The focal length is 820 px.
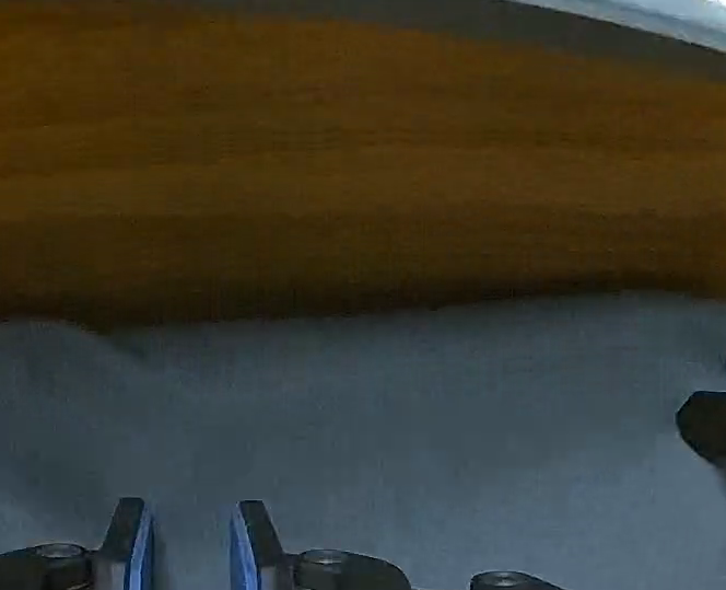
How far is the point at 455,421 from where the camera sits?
19.0cm

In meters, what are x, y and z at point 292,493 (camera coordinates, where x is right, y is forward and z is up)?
(-0.014, 0.164, -0.040)

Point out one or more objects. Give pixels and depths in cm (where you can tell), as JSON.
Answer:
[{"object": "folded dark grey garment", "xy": [421, 435], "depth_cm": 18.4}, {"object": "wooden back panel", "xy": [93, 150]}]

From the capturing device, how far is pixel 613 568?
189 millimetres

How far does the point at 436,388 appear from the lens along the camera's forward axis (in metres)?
0.192

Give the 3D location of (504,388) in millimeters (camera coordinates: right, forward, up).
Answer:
(36, 201, -23)

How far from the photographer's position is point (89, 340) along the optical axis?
0.160 m

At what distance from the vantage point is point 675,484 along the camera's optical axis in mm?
212

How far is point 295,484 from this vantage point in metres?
0.165

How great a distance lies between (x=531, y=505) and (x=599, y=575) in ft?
0.084

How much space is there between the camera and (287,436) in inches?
6.66

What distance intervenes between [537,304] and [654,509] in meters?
0.063

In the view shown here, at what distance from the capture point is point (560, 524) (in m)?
0.190
